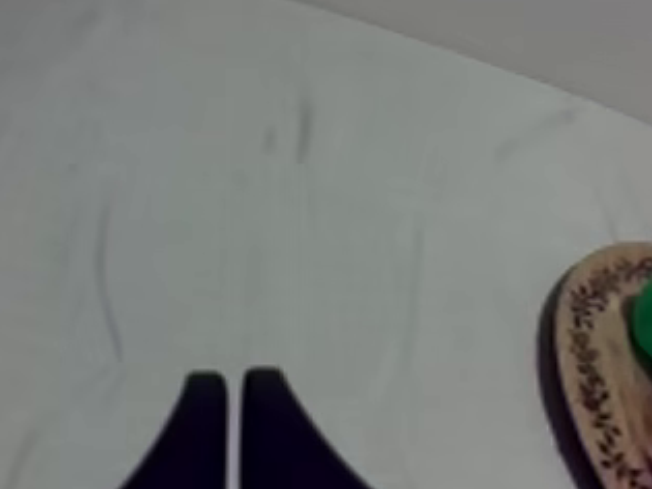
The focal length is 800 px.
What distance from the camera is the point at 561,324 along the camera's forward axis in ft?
1.442

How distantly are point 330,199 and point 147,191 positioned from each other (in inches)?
4.30

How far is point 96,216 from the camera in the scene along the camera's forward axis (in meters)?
0.399

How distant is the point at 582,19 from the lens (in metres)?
0.683

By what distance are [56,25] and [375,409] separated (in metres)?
0.339

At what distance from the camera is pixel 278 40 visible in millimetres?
599

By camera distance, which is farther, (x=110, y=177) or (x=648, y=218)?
(x=648, y=218)

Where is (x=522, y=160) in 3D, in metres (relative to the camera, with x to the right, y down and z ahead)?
(0.149, -0.062, 0.590)

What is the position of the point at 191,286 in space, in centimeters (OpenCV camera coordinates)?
(-6.5, 2.1, 38.7)

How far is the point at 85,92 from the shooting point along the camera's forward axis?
0.472 meters

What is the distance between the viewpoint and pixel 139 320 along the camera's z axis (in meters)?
0.361

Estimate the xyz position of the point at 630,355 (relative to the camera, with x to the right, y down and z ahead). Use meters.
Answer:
(0.182, 0.066, 0.450)

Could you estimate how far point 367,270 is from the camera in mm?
437

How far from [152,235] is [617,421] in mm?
266

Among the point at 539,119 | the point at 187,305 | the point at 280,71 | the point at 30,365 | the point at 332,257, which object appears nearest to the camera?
the point at 30,365

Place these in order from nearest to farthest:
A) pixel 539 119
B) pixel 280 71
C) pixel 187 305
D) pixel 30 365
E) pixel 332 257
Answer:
pixel 30 365 → pixel 187 305 → pixel 332 257 → pixel 280 71 → pixel 539 119

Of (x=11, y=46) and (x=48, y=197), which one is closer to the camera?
(x=48, y=197)

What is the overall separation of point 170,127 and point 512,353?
9.40 inches

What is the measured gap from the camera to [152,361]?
0.348 m

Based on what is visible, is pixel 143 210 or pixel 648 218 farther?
pixel 648 218

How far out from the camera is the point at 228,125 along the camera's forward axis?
19.48 inches

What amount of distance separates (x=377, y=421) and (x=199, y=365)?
3.40 inches

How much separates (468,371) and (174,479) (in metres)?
0.334
